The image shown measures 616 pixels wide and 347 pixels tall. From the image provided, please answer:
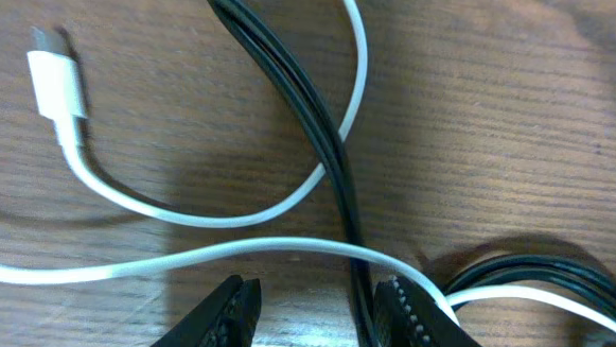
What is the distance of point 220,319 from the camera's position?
0.073 m

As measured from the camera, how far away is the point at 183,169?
0.342 ft

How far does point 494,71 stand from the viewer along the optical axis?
0.116 meters

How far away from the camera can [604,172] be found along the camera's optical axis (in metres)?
0.121

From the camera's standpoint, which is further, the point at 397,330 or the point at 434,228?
the point at 434,228

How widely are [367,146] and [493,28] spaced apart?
6.1cm

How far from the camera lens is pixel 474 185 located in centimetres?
11.5

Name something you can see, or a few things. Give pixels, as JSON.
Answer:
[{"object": "white cable", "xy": [242, 220]}]

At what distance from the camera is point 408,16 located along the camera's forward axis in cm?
11.2

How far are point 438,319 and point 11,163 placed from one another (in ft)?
0.388

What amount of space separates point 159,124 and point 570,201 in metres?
0.142

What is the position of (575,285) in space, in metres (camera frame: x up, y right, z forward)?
(-0.040, 0.095, 0.118)

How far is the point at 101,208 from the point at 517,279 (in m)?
0.136

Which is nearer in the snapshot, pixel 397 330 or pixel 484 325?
pixel 397 330

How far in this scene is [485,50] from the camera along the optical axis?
11.5cm

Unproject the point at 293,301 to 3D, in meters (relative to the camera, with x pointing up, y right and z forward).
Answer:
(-0.040, -0.005, 0.108)

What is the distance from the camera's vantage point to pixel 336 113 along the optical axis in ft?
0.360
